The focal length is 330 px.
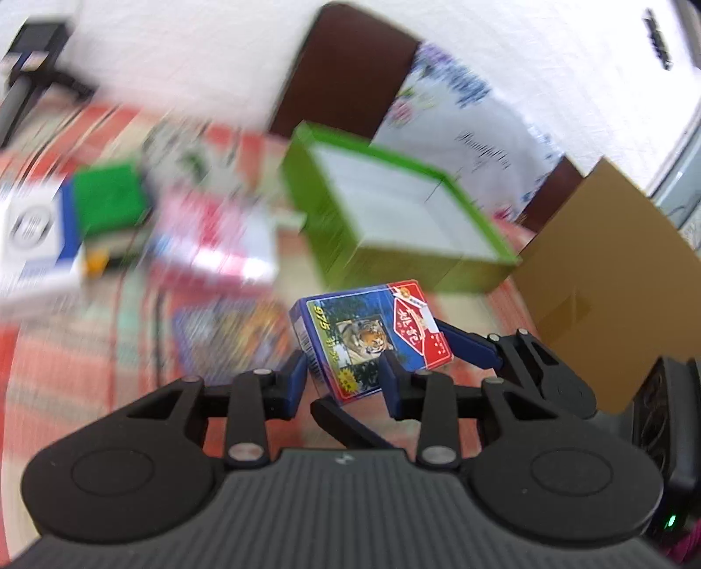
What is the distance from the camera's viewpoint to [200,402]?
0.09 meters

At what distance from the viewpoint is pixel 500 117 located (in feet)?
1.68

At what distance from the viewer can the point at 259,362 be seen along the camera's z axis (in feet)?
0.71

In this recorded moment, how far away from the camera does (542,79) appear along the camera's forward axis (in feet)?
1.55

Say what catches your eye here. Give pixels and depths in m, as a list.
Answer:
- striped table (66,372): 0.144 m
- green box (394,210): 0.463 m

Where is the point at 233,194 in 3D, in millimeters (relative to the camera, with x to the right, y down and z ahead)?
(-101, -83, 289)

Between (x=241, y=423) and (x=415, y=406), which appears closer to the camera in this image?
(x=241, y=423)

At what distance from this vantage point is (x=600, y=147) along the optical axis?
0.63 m

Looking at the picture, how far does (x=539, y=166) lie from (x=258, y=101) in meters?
0.61

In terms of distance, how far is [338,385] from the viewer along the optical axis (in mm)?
139

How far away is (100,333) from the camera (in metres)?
0.17

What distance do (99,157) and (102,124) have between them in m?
0.09

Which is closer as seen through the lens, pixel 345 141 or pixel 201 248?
pixel 201 248

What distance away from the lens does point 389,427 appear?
0.769 feet

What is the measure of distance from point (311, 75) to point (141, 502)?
1.677 ft

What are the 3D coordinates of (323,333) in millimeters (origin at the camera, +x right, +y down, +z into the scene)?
(-8, 24, 150)

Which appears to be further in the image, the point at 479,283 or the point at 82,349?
the point at 479,283

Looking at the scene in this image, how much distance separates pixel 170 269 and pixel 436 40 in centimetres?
51.5
